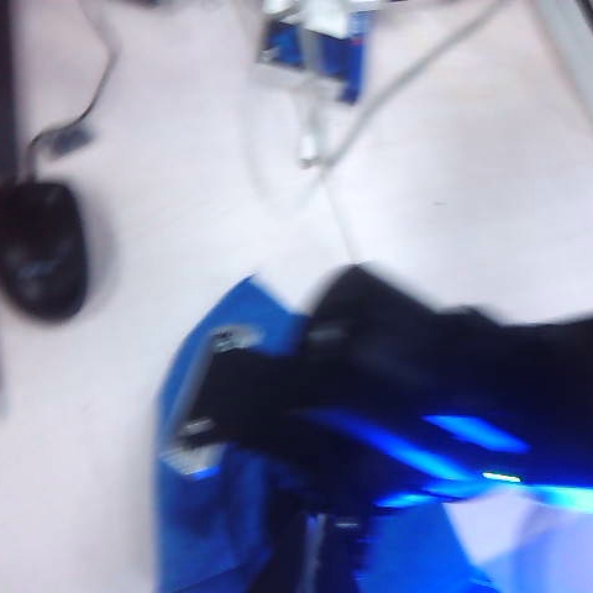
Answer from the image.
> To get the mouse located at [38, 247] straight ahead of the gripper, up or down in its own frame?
Down.
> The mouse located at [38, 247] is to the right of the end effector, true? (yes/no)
No.
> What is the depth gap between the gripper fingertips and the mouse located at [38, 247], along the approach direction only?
Roughly 27.9 cm.
